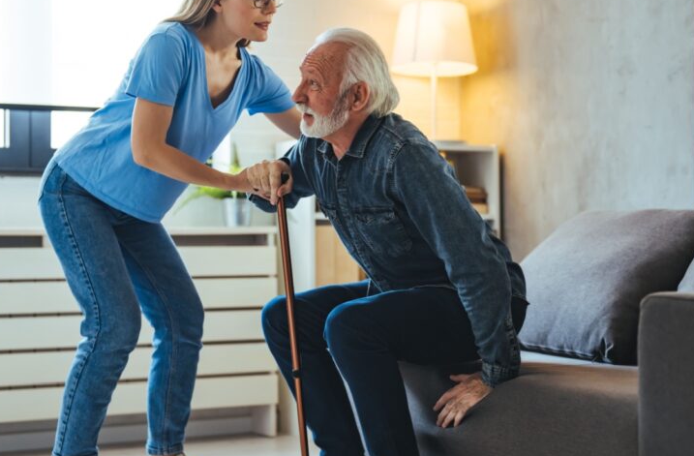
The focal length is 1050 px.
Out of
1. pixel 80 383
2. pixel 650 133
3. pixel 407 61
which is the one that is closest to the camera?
pixel 80 383

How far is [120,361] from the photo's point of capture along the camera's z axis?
2.44 meters

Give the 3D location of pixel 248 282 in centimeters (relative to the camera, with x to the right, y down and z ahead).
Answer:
(-34, 19, 362)

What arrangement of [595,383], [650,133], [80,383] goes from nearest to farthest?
1. [595,383]
2. [80,383]
3. [650,133]

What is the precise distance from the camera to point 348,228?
237 cm

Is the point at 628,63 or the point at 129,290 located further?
the point at 628,63

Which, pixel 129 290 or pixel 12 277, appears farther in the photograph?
pixel 12 277

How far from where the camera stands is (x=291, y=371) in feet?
8.43

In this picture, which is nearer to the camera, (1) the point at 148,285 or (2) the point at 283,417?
(1) the point at 148,285

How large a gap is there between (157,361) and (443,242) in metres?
0.84

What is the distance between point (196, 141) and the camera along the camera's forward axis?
8.18 feet

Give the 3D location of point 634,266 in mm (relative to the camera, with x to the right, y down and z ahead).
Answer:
(714, 96, 2591)

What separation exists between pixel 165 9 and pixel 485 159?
1359 mm

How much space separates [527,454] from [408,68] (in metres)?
2.40

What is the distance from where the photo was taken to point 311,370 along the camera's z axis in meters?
2.52

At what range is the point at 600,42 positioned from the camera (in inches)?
139

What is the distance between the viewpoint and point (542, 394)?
81.1 inches

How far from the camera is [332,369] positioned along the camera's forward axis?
100 inches

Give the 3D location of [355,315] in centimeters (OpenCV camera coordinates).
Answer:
(2, 19, 225)

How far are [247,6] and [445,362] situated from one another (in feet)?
3.06

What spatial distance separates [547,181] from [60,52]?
1822 millimetres

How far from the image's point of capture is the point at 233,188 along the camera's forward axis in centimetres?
246

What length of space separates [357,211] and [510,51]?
1.95m
